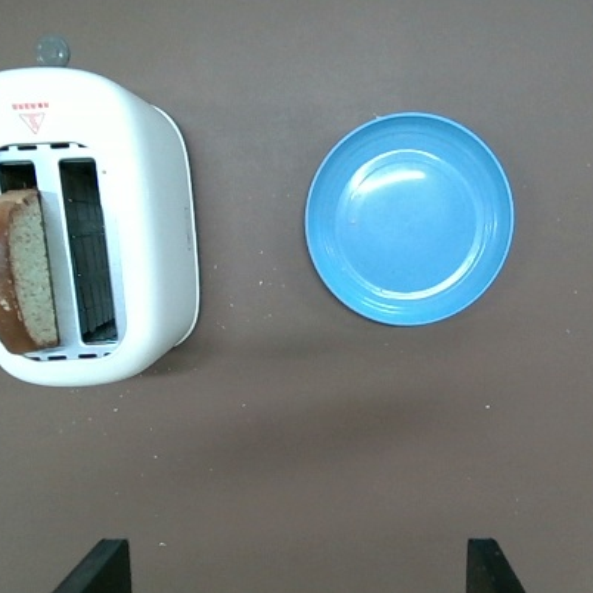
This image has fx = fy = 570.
(1) Straight-line distance, gripper fingertips to the slice at x=15, y=281? I need it in m.
Solution: 0.280 m
(2) What left/right and up/down correction puts the blue plate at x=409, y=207 dead ahead of the jaws? I need it in m.
Solution: Right: 0.080 m / up: 0.152 m
(3) Moving forward 0.26 m along where it's aimed, does the hand stay short of the blue plate?
Solution: Yes
(4) Where is the toaster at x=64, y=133 relative to my fingertips, in my own frame? I need it in m.
Solution: Left: 0.173 m / up: 0.178 m / forward: 0.233 m
